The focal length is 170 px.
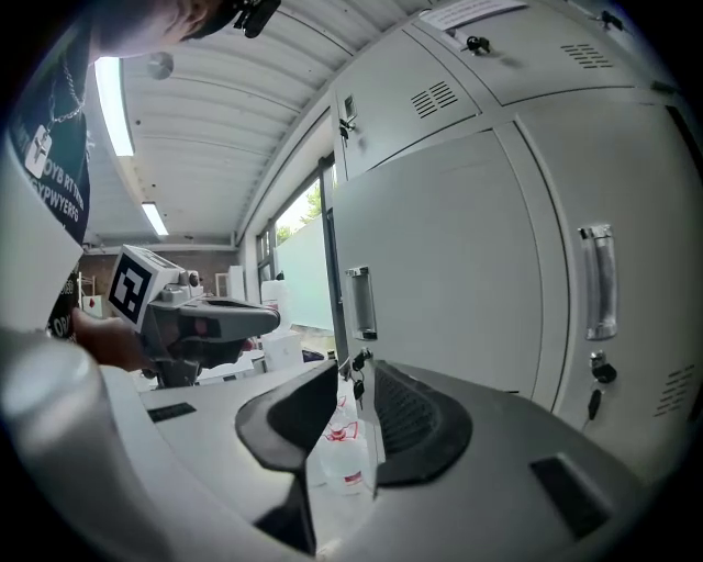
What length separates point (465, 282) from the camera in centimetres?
16.2

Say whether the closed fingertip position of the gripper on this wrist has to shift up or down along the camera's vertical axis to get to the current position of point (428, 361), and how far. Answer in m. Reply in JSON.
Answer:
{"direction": "down", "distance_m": 0.051}

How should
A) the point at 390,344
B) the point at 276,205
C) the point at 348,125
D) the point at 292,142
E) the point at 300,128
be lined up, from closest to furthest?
the point at 390,344
the point at 348,125
the point at 300,128
the point at 292,142
the point at 276,205

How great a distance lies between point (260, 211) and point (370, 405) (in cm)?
300.4

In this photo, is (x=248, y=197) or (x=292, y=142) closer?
(x=292, y=142)

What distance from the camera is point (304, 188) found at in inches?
75.28

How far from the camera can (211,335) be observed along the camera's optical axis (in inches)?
5.42

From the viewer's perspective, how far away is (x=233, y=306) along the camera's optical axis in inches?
7.59

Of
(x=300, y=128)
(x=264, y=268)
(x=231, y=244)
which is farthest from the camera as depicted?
(x=231, y=244)

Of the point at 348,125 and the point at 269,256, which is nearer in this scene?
the point at 348,125

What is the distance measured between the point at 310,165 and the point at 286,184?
0.48 metres

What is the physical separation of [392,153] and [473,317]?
10.76 inches

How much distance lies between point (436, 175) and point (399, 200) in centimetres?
5.8

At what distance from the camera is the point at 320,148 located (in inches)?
55.21

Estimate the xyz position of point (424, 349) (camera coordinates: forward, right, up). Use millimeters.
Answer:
(191, 90, -88)

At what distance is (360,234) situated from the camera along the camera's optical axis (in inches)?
9.69

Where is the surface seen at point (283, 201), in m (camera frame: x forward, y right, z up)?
(2.278, -1.052, 1.193)

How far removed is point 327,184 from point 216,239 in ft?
12.53

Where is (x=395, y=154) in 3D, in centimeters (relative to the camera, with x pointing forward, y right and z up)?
(23.0, 7.0, 20.6)

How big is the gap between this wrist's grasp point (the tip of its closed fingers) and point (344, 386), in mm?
1455

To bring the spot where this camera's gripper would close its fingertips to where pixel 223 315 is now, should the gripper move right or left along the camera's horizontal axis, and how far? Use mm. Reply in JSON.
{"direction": "left", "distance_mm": 126}

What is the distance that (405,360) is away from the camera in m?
0.20

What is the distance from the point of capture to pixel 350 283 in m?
0.26

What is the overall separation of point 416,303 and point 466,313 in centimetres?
5.9

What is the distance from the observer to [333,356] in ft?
4.88

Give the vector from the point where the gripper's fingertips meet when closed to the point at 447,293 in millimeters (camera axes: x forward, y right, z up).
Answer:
(68, 115, 37)

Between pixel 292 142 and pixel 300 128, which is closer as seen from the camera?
pixel 300 128
